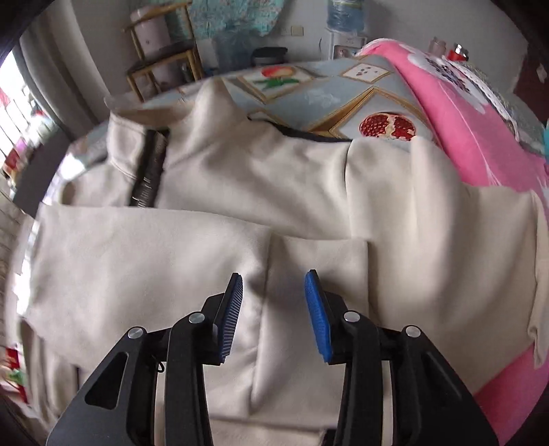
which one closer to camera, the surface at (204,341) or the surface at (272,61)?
the surface at (204,341)
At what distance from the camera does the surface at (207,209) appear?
161 mm
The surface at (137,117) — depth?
182 mm
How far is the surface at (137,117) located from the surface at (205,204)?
149 mm
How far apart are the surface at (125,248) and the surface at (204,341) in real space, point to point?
130 mm
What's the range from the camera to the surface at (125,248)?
148 mm
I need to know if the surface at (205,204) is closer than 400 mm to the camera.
yep
